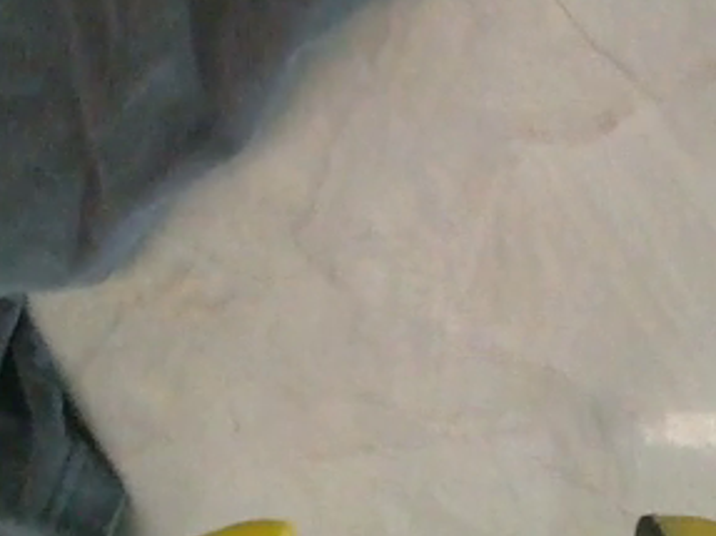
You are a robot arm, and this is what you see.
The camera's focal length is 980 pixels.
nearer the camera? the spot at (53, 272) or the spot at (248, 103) the spot at (248, 103)
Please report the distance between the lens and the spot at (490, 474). 22.7 cm
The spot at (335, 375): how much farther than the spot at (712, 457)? 6.9 cm
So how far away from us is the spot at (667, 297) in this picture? 17.9 cm
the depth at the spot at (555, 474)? 21.3 cm
